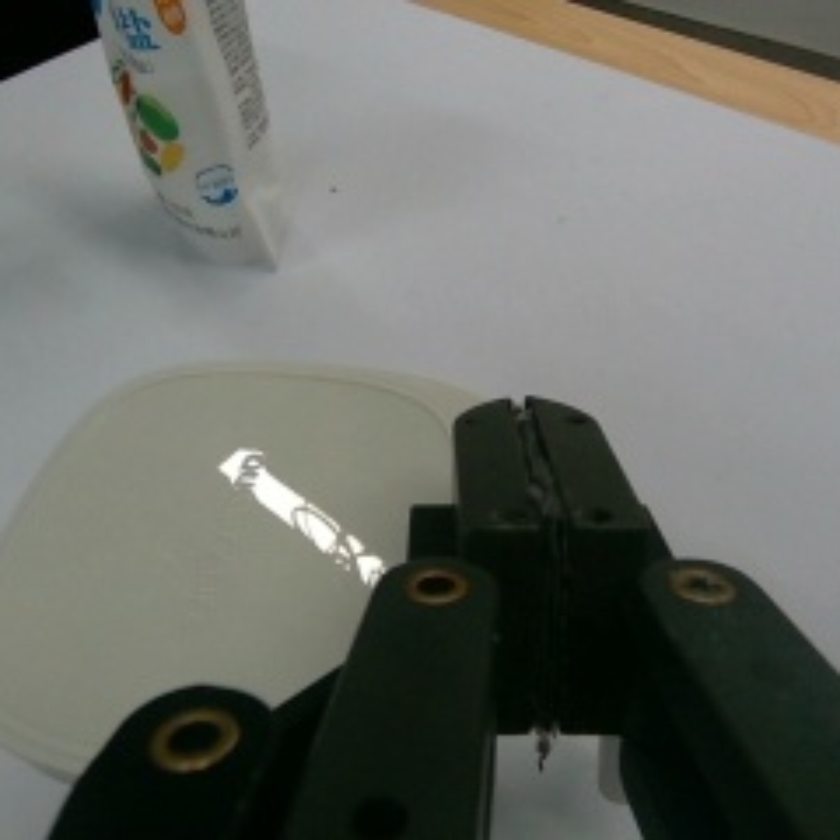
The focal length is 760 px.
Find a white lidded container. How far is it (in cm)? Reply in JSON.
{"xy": [222, 540], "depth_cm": 25.0}
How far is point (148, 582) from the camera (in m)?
0.242
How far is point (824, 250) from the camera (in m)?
0.326
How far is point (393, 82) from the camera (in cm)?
43.5
